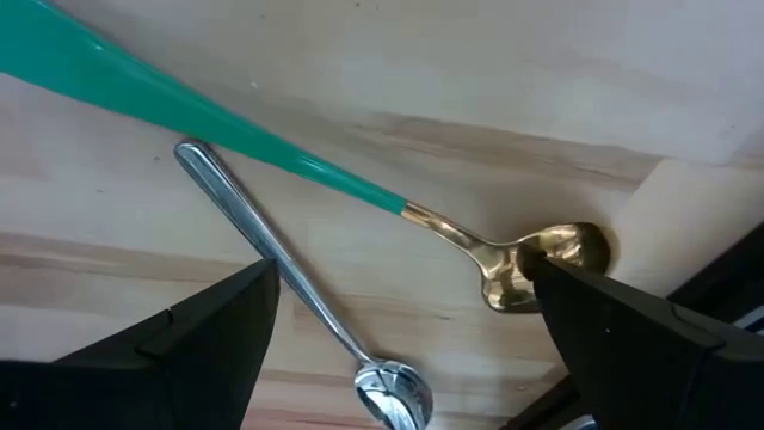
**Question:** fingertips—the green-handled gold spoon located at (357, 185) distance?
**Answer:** 33 mm in a straight line.

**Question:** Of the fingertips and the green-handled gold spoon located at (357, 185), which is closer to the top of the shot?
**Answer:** The green-handled gold spoon located at (357, 185) is closer to the top edge than the fingertips.

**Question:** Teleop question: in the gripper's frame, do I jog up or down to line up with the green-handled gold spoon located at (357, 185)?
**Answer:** It's up.

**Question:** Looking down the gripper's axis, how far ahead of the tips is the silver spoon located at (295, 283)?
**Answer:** Around 41 mm to go.

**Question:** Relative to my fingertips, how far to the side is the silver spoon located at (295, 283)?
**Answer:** About 45 mm left.

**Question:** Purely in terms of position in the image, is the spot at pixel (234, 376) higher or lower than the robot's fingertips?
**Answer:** The spot at pixel (234, 376) is lower in the image.

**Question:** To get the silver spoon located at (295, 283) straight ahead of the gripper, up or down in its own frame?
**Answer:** It's down in the gripper's frame.

